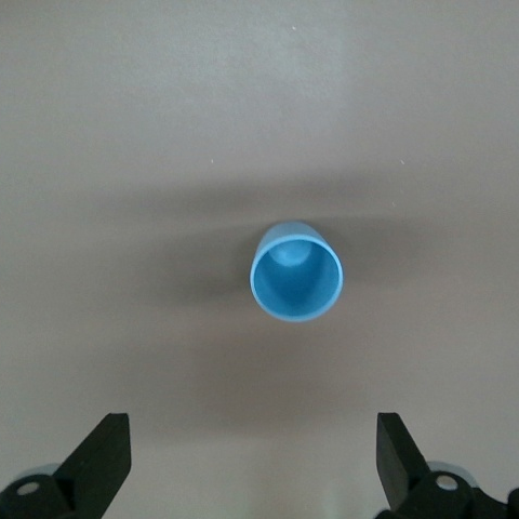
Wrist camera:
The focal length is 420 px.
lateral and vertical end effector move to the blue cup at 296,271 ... Right 0.026 meters; up 0.030 meters
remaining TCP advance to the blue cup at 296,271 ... 0.273 meters
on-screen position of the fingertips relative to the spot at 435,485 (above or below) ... Above
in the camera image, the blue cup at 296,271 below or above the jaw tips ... Above
